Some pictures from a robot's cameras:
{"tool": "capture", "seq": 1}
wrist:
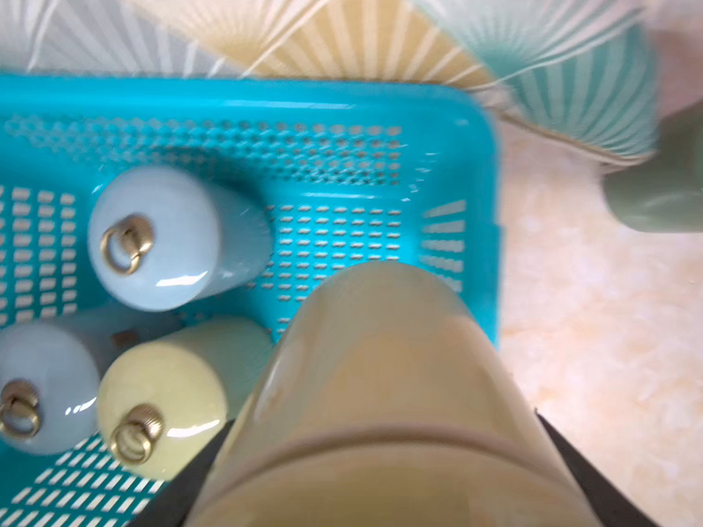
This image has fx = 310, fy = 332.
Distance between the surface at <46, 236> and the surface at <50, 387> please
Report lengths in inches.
5.1 inches

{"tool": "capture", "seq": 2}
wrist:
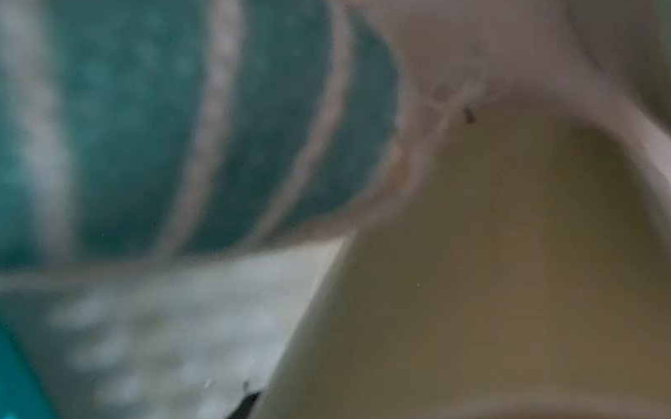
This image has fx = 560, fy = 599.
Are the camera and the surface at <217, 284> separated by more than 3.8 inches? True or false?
True

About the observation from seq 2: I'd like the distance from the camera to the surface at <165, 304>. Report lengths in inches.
6.5 inches

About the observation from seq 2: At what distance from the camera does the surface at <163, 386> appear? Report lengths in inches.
6.8 inches

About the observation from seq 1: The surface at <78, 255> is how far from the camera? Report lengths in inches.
11.6 inches

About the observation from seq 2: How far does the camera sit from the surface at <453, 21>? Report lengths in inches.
4.8 inches

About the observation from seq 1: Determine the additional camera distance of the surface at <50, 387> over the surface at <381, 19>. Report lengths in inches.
2.6 inches

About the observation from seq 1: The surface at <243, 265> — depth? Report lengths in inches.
9.0 inches

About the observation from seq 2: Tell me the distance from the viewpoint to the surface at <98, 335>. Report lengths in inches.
6.8 inches

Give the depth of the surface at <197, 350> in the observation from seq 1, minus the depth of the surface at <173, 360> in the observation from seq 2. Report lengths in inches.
1.3 inches

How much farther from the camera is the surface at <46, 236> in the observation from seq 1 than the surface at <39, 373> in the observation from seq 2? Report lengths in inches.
3.8 inches

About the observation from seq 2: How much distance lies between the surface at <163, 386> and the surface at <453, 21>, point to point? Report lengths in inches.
4.6 inches

